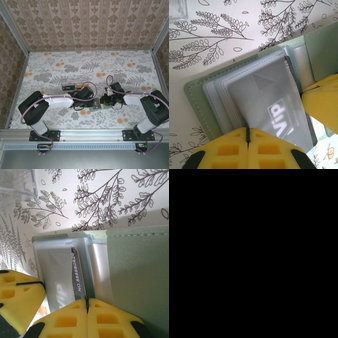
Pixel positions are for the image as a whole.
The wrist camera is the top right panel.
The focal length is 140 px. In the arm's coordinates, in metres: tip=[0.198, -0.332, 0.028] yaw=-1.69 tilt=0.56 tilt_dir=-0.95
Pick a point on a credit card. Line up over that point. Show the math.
Credit card: at (272, 102)
Going straight down, the gripper lands at: (240, 127)
Error right in the image ≈ 0.020 m
Error up in the image ≈ 0.021 m
Image right, in the arm's axes = (cos(yaw), sin(yaw)) = (cos(-1.69), sin(-1.69)) = (-0.119, -0.993)
Image up, in the arm's axes = (-sin(yaw), cos(yaw)) = (0.993, -0.119)
Move = error right × image right + error up × image up = 0.020 × (-0.119, -0.993) + 0.021 × (0.993, -0.119) = (0.018, -0.022) m
Target = tip + move = (0.198, -0.332) + (0.018, -0.022) = (0.216, -0.354) m
Length of the move = √(0.018² + (-0.022)²) = 0.028 m
Lined up before moving (within 0.02 m)? 0.028 ≥ 0.02, so no
